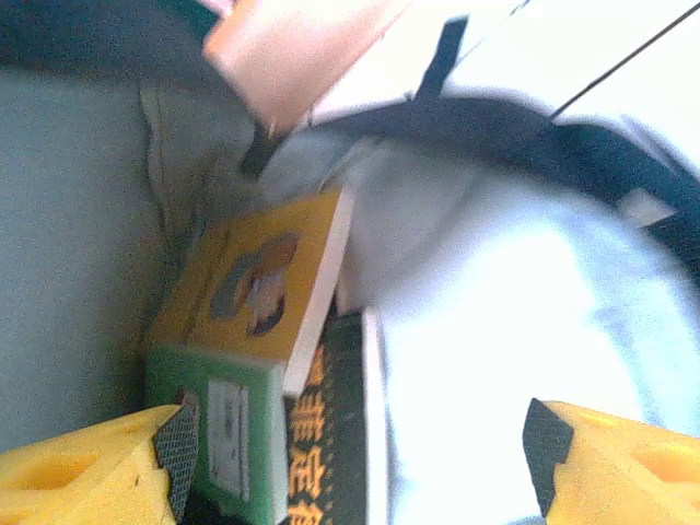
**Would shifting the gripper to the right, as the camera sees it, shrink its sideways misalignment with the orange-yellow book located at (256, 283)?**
no

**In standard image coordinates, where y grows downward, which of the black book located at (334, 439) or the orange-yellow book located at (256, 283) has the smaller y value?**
the orange-yellow book

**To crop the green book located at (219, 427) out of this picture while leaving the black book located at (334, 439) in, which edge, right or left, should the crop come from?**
left

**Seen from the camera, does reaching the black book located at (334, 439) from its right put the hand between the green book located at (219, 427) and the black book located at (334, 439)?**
no

